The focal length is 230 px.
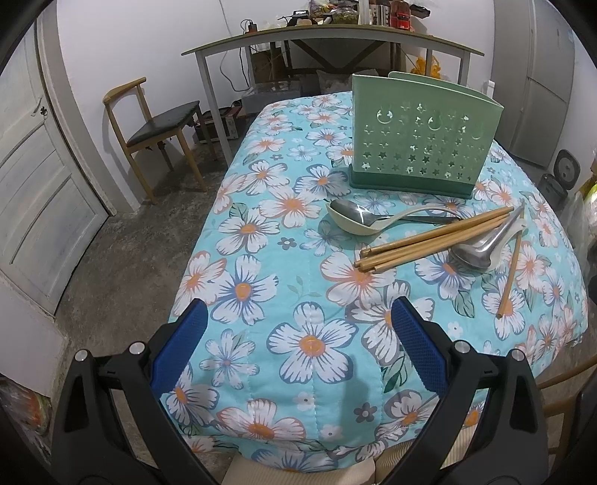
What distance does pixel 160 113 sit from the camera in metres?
1.121

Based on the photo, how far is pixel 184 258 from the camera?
2.836 ft

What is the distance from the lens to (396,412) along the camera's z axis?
4.76 inches

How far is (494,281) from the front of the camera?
0.171 meters

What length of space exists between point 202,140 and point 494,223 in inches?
71.96

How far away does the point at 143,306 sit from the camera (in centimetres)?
72.2

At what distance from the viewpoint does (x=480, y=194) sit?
256 mm

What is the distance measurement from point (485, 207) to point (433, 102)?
0.547ft

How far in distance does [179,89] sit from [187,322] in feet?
5.800

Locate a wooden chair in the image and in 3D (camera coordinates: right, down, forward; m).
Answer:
[157,131], at (-0.658, -0.490, 0.824)

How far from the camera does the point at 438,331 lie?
74mm

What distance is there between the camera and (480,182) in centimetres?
27.1

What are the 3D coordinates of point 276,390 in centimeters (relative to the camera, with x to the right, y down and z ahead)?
(-1.8, 11.5, 14.3)

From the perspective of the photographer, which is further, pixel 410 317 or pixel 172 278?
pixel 172 278

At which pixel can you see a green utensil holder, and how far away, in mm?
(422, 138), 215 mm

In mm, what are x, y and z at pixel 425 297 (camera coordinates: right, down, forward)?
(110, 53, 175)

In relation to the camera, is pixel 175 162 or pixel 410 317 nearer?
pixel 410 317

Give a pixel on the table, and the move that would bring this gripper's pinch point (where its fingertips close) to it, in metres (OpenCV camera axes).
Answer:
(261,373), offset (-0.029, 0.070, 0.021)

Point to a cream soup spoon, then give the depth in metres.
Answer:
(355, 220), 0.220 metres

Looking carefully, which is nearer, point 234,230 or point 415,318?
point 415,318

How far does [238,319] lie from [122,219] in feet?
4.561
